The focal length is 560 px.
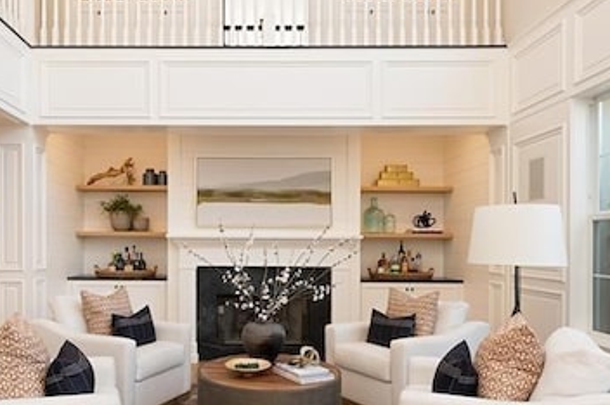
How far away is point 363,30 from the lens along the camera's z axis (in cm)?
510

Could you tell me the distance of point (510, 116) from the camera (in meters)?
4.87

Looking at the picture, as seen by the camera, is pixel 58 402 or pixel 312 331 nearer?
pixel 58 402

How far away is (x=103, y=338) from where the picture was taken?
348 centimetres

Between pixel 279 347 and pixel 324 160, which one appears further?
pixel 324 160

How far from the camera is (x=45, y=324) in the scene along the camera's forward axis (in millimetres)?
3616

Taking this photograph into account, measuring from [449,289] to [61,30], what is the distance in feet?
14.5

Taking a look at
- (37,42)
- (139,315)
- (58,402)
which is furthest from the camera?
(37,42)

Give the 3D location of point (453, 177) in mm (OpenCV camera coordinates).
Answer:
(1539, -247, 6055)

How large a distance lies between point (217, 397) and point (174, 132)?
305 centimetres

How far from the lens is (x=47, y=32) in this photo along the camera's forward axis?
4944 mm

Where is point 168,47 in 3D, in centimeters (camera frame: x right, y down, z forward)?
(-117, -131, 483)

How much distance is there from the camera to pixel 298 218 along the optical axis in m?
5.67

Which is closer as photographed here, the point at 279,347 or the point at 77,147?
the point at 279,347

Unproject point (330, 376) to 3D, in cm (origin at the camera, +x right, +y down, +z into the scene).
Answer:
(14, 97, 307)

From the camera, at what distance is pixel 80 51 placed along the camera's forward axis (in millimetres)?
4817

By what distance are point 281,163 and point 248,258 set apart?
103 centimetres

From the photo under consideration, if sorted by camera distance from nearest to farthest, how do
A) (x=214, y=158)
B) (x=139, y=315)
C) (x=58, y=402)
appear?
1. (x=58, y=402)
2. (x=139, y=315)
3. (x=214, y=158)

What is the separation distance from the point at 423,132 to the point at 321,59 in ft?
3.72

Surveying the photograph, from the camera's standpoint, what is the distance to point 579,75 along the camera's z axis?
3822mm

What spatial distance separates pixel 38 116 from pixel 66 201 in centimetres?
110

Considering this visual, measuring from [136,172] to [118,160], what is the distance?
10.8 inches

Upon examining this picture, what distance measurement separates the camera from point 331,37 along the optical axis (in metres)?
4.98
